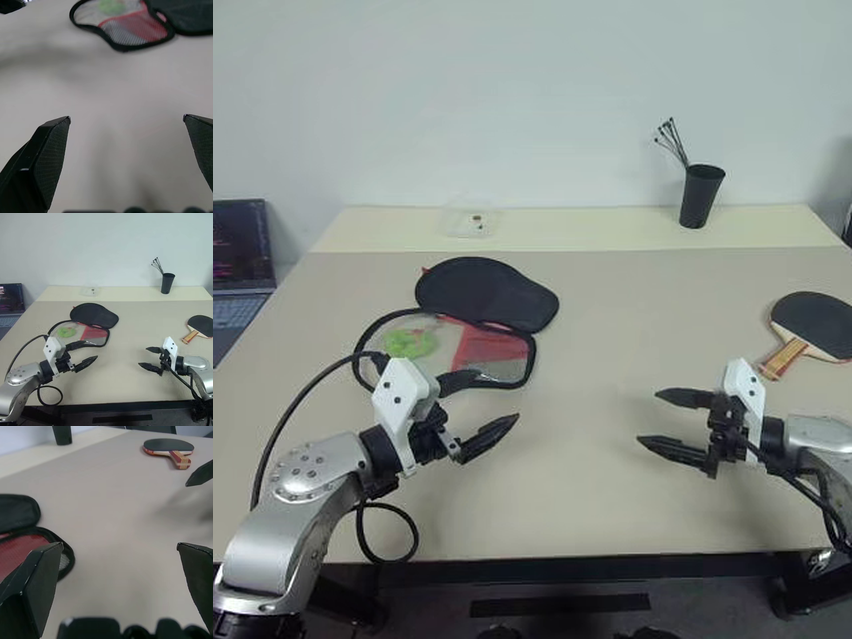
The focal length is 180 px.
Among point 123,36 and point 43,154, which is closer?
point 43,154

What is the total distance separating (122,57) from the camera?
261 mm

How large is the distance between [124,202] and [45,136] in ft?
0.30

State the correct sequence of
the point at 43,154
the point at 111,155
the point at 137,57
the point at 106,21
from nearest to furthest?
the point at 43,154 < the point at 111,155 < the point at 137,57 < the point at 106,21

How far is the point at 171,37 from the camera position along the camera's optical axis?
0.919 ft

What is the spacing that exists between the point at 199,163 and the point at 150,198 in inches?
2.15

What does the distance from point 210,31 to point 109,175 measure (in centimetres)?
27.7

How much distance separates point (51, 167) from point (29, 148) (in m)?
0.01

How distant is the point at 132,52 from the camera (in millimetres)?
268

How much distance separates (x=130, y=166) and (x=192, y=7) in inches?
13.36

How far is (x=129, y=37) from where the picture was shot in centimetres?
29.4

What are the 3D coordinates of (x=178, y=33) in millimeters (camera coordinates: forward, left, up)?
(290, -121, 123)

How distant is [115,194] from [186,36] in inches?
10.53

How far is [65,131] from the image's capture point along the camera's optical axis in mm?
97

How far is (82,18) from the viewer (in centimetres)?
37.2

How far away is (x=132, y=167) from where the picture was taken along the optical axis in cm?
14.4

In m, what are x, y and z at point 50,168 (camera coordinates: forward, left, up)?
(0.073, 0.023, -0.026)

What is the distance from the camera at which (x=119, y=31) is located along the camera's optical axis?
0.31 meters

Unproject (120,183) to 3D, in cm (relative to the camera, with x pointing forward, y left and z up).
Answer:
(13.8, -1.1, -6.1)

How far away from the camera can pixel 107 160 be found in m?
0.15

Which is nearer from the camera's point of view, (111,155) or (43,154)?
(43,154)

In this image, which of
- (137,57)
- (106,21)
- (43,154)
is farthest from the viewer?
(106,21)

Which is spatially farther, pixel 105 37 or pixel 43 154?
pixel 105 37
